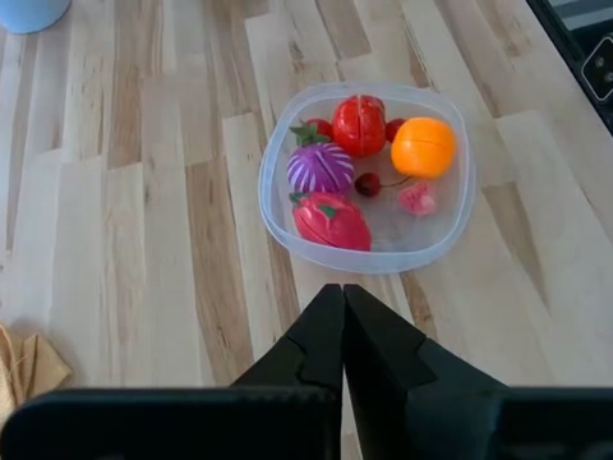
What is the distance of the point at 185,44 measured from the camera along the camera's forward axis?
0.49 m

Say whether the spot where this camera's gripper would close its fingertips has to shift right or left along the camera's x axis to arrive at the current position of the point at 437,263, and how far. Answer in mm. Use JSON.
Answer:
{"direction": "right", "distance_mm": 99}

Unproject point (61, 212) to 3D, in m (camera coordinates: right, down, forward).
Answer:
(-0.244, -0.017, 0.413)

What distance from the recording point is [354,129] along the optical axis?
1.166ft

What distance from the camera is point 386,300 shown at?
1.110ft

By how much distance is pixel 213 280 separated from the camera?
0.36m

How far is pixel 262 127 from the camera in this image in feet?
1.40

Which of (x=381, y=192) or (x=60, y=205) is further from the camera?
(x=60, y=205)

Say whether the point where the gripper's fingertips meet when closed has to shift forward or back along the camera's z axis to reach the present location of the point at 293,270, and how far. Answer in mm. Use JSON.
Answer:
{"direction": "forward", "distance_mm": 250}

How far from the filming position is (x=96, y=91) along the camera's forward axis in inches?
18.74

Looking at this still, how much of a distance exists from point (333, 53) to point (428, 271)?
266 millimetres

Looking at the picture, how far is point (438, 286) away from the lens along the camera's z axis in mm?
338

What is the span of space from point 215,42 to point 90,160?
19.6cm

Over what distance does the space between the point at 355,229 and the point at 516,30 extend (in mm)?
305

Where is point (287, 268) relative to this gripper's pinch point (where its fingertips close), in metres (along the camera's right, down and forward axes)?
(-0.027, 0.014, 0.251)

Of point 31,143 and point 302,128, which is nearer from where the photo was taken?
point 302,128

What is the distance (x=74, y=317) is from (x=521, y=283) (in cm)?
38.3

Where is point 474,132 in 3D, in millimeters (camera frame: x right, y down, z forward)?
(161, -94, 395)

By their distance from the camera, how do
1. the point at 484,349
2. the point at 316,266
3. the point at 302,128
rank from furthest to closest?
the point at 302,128, the point at 316,266, the point at 484,349

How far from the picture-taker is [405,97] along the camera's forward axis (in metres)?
0.42

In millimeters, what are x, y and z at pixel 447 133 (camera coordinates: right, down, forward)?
(117, -80, 340)

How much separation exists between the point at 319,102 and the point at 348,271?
18.6 cm

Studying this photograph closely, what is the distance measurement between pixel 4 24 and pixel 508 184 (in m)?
0.63

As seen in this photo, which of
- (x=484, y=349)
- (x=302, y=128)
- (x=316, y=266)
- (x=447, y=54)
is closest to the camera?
(x=484, y=349)

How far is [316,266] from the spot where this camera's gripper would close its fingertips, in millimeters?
249

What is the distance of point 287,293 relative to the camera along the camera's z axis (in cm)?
35.1

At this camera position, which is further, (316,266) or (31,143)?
(31,143)
